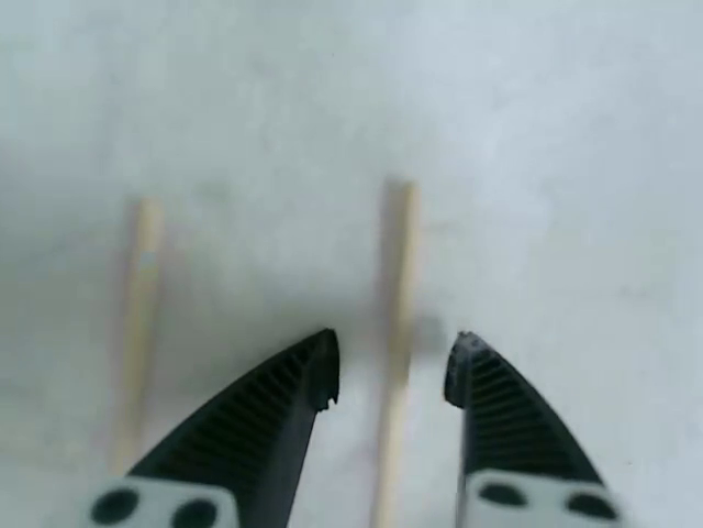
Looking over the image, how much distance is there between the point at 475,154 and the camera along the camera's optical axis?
0.484ft

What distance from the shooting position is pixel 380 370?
0.152 meters

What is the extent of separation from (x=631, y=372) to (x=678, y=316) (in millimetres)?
24

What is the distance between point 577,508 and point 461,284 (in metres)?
0.084

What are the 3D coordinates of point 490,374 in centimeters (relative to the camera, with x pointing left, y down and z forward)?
(-2.9, 2.5, 11.2)

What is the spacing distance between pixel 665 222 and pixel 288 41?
12.8 cm

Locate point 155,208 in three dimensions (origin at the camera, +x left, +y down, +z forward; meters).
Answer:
(0.057, -0.015, 0.137)

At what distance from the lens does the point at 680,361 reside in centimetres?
16.5

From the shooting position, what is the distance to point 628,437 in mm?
165

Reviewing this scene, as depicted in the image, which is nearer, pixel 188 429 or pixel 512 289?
pixel 188 429

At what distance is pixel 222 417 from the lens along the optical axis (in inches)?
3.92

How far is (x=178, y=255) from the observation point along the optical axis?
0.458 feet

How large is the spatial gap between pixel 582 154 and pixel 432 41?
5.7 centimetres

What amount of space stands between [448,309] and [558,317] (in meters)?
0.036

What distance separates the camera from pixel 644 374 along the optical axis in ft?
0.536

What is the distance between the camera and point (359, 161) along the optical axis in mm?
144

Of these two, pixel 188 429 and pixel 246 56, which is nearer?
pixel 188 429

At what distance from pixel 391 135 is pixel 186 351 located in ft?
0.283

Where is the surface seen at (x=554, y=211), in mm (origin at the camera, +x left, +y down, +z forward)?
(-59, -16, 153)

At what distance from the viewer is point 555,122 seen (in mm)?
149
